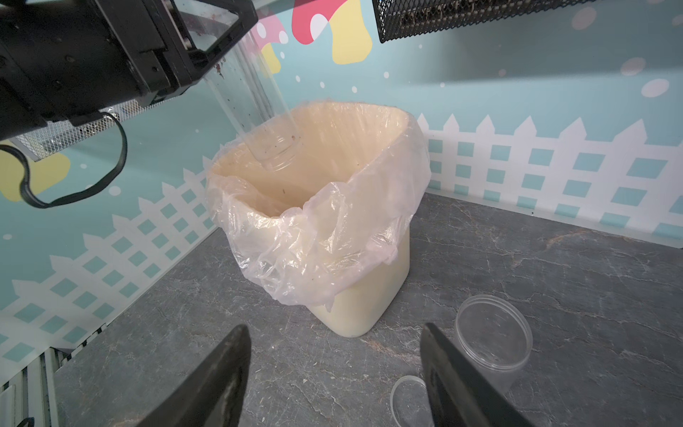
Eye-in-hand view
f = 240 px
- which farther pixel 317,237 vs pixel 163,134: pixel 163,134
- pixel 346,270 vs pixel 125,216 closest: pixel 346,270
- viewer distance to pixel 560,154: 41.1 centimeters
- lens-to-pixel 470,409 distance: 6.2 centimeters
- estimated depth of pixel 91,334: 57.1 centimeters
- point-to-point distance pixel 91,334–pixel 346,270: 73.9 centimeters
